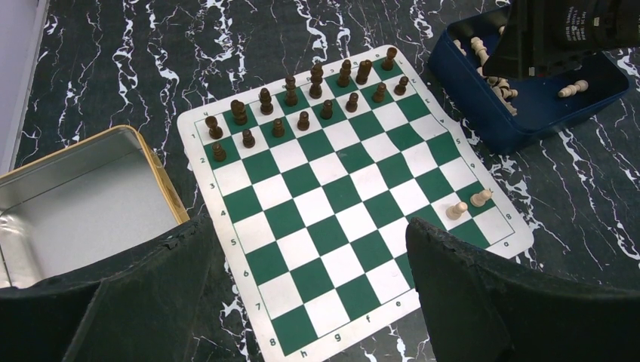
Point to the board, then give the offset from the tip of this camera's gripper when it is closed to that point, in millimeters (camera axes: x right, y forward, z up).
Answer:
(331, 219), offset (23, 227, -23)

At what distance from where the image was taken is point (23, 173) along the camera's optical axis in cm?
34.0

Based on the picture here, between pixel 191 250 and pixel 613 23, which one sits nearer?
pixel 191 250

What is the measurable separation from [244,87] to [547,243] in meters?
0.426

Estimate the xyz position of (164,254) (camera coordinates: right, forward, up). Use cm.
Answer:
(-4.6, 9.9, -2.1)

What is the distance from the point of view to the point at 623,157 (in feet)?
1.420

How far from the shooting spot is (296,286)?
346 mm

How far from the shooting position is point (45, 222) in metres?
0.361

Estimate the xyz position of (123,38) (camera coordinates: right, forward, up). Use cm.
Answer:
(-27.6, 46.6, 21.2)

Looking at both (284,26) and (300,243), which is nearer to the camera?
(300,243)

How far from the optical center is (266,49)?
18.61 inches

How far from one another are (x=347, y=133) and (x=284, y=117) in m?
0.084

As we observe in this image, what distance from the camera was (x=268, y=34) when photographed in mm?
484

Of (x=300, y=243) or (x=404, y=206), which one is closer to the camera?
(x=300, y=243)

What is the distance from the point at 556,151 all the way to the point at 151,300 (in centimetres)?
50.8

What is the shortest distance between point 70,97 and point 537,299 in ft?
1.736

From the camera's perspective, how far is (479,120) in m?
0.423

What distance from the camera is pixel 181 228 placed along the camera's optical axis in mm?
122
